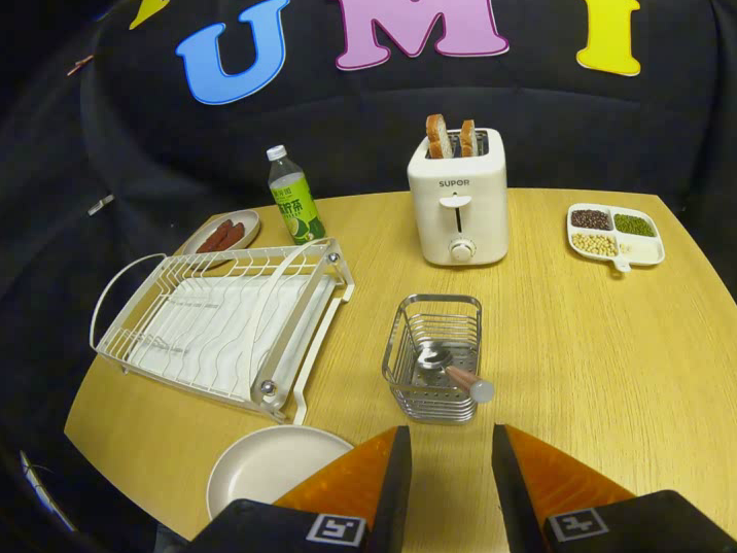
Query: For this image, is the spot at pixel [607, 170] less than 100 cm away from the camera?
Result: Yep.
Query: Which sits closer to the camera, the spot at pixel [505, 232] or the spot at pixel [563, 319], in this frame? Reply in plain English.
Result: Weighing the spot at pixel [505, 232] against the spot at pixel [563, 319] for camera distance, the nearer is the spot at pixel [563, 319].
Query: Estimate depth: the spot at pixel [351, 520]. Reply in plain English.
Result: The spot at pixel [351, 520] lies at roughly 6.5 cm from the camera.
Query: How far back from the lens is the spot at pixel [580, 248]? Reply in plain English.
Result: The range from the camera to the spot at pixel [580, 248] is 40.8 cm.
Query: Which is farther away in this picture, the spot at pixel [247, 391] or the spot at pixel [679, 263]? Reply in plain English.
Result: Between the spot at pixel [247, 391] and the spot at pixel [679, 263], the more distant from the lens is the spot at pixel [679, 263].
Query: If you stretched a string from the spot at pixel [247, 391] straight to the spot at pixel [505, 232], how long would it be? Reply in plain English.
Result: The direct distance between the spot at pixel [247, 391] and the spot at pixel [505, 232] works out to 37.6 cm.
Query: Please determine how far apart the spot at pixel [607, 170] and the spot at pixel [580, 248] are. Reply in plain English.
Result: The vector from the spot at pixel [607, 170] to the spot at pixel [580, 248] has a length of 41.7 cm.
